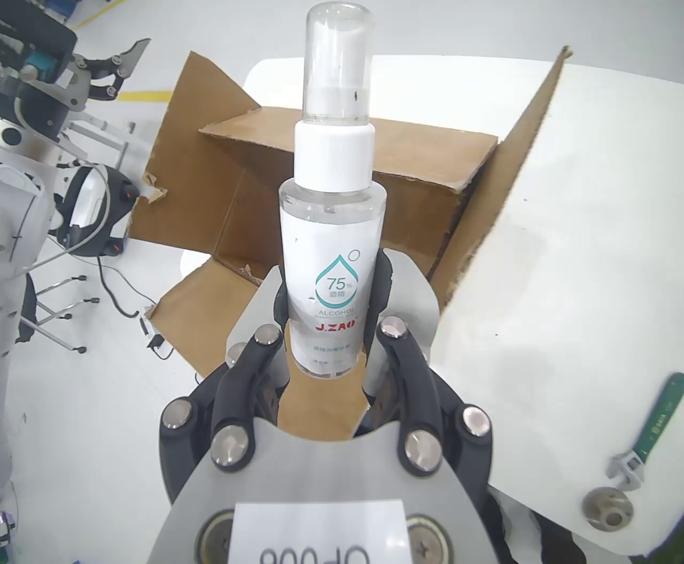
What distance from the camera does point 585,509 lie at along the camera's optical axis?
0.27m

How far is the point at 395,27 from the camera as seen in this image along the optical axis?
114.2 cm

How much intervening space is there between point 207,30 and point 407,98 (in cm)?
236.9

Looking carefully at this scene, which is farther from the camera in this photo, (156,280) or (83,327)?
(83,327)

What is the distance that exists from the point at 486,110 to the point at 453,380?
416 mm

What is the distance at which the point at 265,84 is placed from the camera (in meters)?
0.60

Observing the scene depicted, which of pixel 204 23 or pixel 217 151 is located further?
pixel 204 23

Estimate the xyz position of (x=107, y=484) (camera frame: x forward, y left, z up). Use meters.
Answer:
(1.768, 1.717, -1.632)

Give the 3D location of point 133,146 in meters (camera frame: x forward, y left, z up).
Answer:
(2.095, 1.695, 1.071)

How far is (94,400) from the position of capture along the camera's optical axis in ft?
6.39

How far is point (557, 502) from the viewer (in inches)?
11.28

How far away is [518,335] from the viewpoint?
332mm

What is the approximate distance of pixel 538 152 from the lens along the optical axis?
0.34 metres

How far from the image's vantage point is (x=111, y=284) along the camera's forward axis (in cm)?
199.5

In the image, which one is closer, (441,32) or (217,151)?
(217,151)

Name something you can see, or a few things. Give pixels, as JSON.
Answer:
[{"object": "green-handled metal adjustable wrench", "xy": [650, 428]}, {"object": "clear plastic spray bottle", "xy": [331, 241]}]

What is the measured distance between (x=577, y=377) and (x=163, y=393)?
2010 mm

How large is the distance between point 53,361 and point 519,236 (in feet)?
12.47
